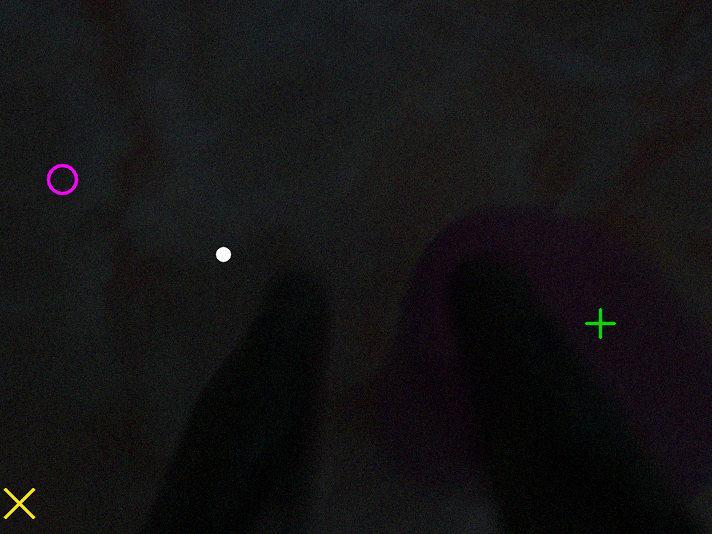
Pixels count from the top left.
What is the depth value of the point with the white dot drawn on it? Around 19.4cm
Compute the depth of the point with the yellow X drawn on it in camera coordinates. Around 13.8cm
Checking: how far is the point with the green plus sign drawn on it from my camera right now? Around 12.4cm
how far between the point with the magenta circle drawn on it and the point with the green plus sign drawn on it Around 21.8cm
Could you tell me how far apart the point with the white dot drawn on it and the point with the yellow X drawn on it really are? Around 10.5cm
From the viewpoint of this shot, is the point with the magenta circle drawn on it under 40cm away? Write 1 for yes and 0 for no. 1
